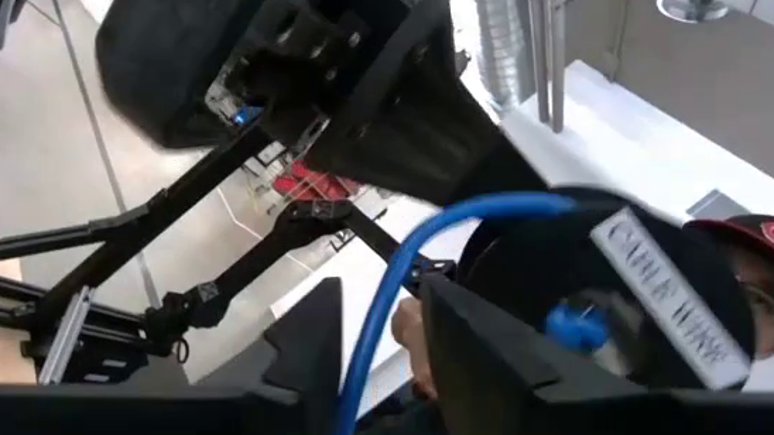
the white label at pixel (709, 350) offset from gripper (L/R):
Right 7.8cm
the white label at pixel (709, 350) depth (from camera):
10.6cm
